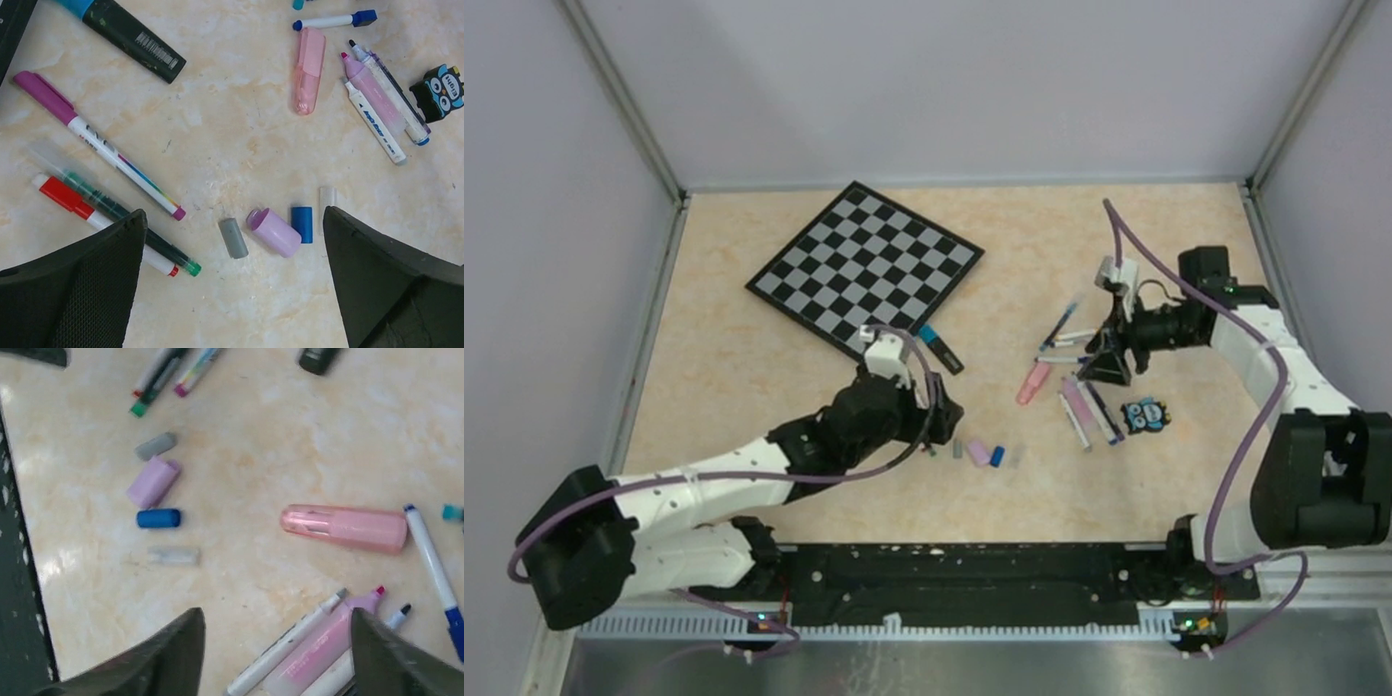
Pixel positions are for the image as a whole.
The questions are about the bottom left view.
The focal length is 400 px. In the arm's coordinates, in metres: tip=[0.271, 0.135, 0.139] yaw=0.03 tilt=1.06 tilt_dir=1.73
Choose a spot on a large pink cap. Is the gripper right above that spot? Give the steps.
Large pink cap: at (344, 526)
Going straight down, the gripper lands at: (320, 628)
Gap right in the image ≈ 0.018 m
Gap up in the image ≈ 0.066 m
Image right, in the arm's axes = (cos(yaw), sin(yaw)) = (cos(0.03), sin(0.03)) = (1.000, 0.030)
Image up, in the arm's axes = (-sin(yaw), cos(yaw)) = (-0.030, 1.000)
Move = gap right × image right + gap up × image up = 0.018 × (1.000, 0.030) + 0.066 × (-0.030, 1.000) = (0.016, 0.067) m
New position = tip + move = (0.271, 0.135) + (0.016, 0.067) = (0.287, 0.202) m
Length of the move = √(0.016² + 0.067²) = 0.069 m
Lined up (within 0.02 m)? 0.069 ≥ 0.02, so no
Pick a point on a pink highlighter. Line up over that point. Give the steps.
Pink highlighter: at (316, 650)
Going straight down, the gripper lands at: (320, 628)
Gap right in the image ≈ -0.002 m
Gap up in the image ≈ -0.015 m
Image right, in the arm's axes = (cos(yaw), sin(yaw)) = (cos(0.03), sin(0.03)) = (1.000, 0.030)
Image up, in the arm's axes = (-sin(yaw), cos(yaw)) = (-0.030, 1.000)
Move = gap right × image right + gap up × image up = -0.002 × (1.000, 0.030) + (-0.015) × (-0.030, 1.000) = (-0.002, -0.015) m
New position = tip + move = (0.271, 0.135) + (-0.002, -0.015) = (0.269, 0.120) m
Length of the move = √((-0.002)² + (-0.015)²) = 0.015 m
Lined up before the move (within 0.02 m)? 0.015 < 0.02, so yes
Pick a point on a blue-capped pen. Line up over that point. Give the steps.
Blue-capped pen: at (442, 585)
Going straight down, the gripper lands at: (320, 628)
Gap right in the image ≈ 0.078 m
Gap up in the image ≈ 0.026 m
Image right, in the arm's axes = (cos(yaw), sin(yaw)) = (cos(0.03), sin(0.03)) = (1.000, 0.030)
Image up, in the arm's axes = (-sin(yaw), cos(yaw)) = (-0.030, 1.000)
Move = gap right × image right + gap up × image up = 0.078 × (1.000, 0.030) + 0.026 × (-0.030, 1.000) = (0.077, 0.028) m
New position = tip + move = (0.271, 0.135) + (0.077, 0.028) = (0.348, 0.163) m
Length of the move = √(0.077² + 0.028²) = 0.082 m
Lined up before the move (within 0.02 m)? 0.082 ≥ 0.02, so no
